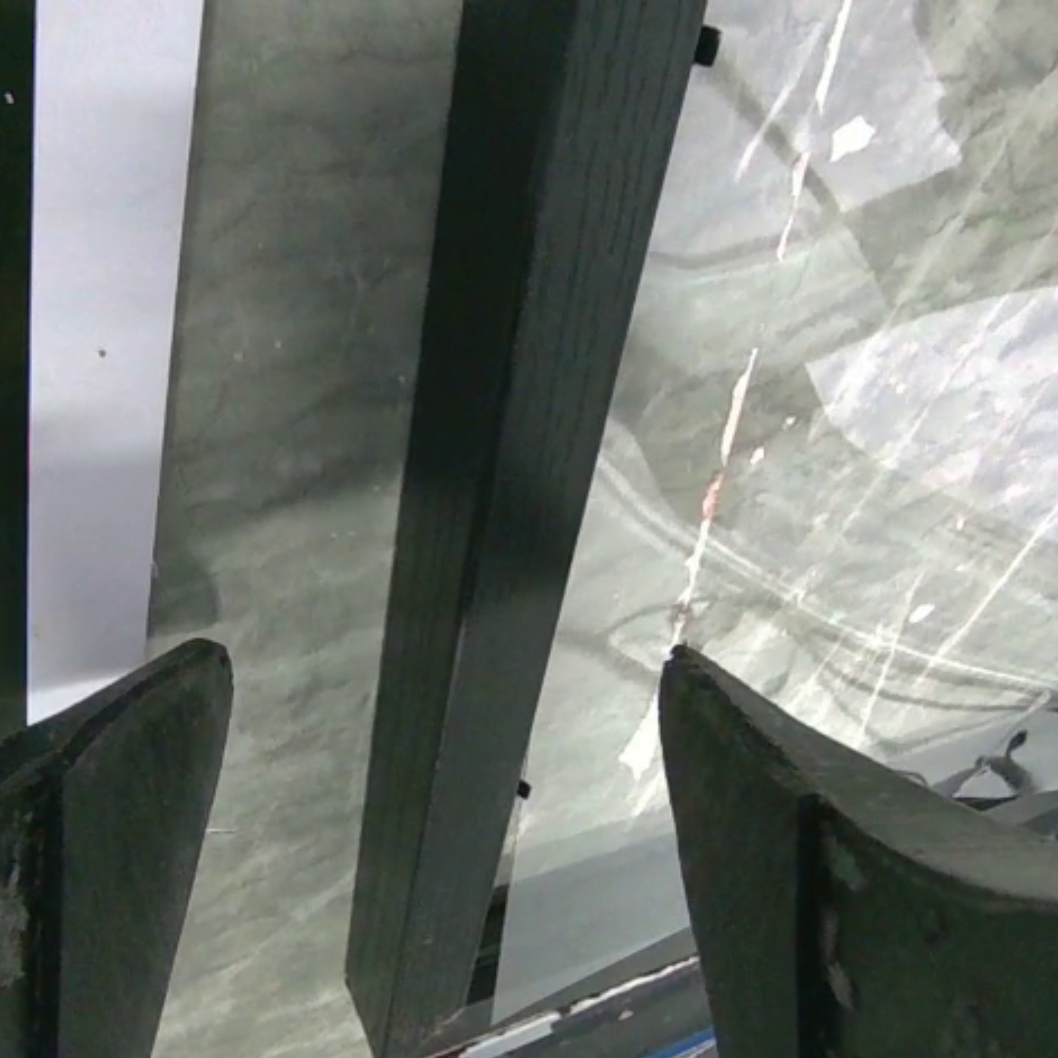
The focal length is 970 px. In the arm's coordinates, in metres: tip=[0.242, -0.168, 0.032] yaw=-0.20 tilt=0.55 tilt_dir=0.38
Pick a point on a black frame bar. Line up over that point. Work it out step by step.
Black frame bar: pixel (569, 66)
Spot straight below the gripper: (425, 640)
Offset right in the image ≈ 0.015 m
Offset up in the image ≈ 0.083 m
Image right, in the arm's axes = (cos(yaw), sin(yaw)) = (cos(-0.20), sin(-0.20)) = (0.980, -0.199)
Image up, in the arm's axes = (-sin(yaw), cos(yaw)) = (0.199, 0.980)
Move = offset right * image right + offset up * image up = 0.015 * (0.980, -0.199) + 0.083 * (0.199, 0.980) = (0.031, 0.078) m
Target = tip + move = (0.242, -0.168) + (0.031, 0.078) = (0.273, -0.090) m
Length of the move = sqrt(0.031^2 + 0.078^2) = 0.084 m
Lined up to begin with (within 0.02 m)? 0.084 >= 0.02, so no
